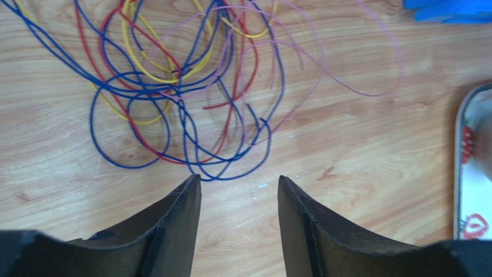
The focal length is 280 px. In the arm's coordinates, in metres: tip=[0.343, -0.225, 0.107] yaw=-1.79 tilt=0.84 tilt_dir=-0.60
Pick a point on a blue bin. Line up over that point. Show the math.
Blue bin: at (447, 6)
Going straight down, the gripper lands at: (197, 158)
Offset right in the picture ≈ 0.210 m
Offset up in the picture ≈ 0.134 m
Picture right, in the arm's axes = (cos(yaw), sin(yaw)) = (cos(-1.79), sin(-1.79)) = (-0.217, -0.976)
Picture up, in the arm's axes = (-sin(yaw), cos(yaw)) = (0.976, -0.217)
Move = offset right · picture right + offset up · picture up = 0.210 · (-0.217, -0.976) + 0.134 · (0.976, -0.217) = (0.085, -0.234) m
Goal = tip + move = (0.343, -0.225) + (0.085, -0.234) = (0.428, -0.459) m
Length of the move = √(0.085² + (-0.234)²) = 0.249 m
Lined up before moving (within 0.02 m)? 0.249 ≥ 0.02, so no
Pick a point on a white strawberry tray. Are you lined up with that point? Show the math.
White strawberry tray: at (483, 209)
Going straight down, the gripper lands at: (197, 158)
Offset right in the picture ≈ 0.424 m
Offset up in the picture ≈ -0.097 m
Picture right, in the arm's axes = (cos(yaw), sin(yaw)) = (cos(-1.79), sin(-1.79)) = (-0.217, -0.976)
Picture up, in the arm's axes = (-sin(yaw), cos(yaw)) = (0.976, -0.217)
Move = offset right · picture right + offset up · picture up = 0.424 · (-0.217, -0.976) + (-0.097) · (0.976, -0.217) = (-0.187, -0.393) m
Goal = tip + move = (0.343, -0.225) + (-0.187, -0.393) = (0.156, -0.618) m
Length of the move = √((-0.187)² + (-0.393)²) = 0.435 m
Lined up (within 0.02 m)? 0.435 ≥ 0.02, so no
